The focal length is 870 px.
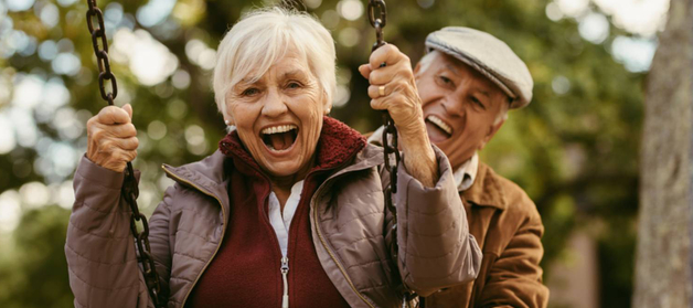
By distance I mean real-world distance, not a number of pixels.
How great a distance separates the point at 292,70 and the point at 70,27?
5124mm

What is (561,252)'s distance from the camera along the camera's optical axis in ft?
29.7

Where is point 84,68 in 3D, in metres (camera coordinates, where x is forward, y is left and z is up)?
(8.21, 2.48, 0.80)

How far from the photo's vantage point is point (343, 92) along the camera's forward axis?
28.3 ft

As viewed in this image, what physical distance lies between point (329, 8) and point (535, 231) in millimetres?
5335

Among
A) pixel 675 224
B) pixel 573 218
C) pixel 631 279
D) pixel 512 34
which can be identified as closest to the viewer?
pixel 675 224

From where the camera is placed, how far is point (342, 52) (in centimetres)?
814

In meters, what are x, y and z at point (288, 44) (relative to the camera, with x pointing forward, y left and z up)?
(2.16, 0.14, 0.27)

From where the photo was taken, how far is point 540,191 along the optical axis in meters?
8.80

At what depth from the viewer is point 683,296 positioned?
227 inches

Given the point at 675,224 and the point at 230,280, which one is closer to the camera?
the point at 230,280

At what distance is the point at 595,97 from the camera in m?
8.30

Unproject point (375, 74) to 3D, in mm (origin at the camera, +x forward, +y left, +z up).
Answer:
(1934, -65, 176)

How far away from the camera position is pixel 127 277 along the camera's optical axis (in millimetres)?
2012

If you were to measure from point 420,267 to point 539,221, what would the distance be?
1061mm

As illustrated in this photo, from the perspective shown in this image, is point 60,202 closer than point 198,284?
No

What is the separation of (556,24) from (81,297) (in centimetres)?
708

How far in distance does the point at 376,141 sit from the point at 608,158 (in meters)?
7.67

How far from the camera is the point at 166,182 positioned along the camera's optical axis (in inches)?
313

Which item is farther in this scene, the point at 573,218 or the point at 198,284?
the point at 573,218

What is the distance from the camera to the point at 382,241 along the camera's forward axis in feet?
6.95

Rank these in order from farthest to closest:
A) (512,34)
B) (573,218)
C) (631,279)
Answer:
1. (631,279)
2. (573,218)
3. (512,34)

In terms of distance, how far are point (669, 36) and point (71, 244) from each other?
18.2 feet
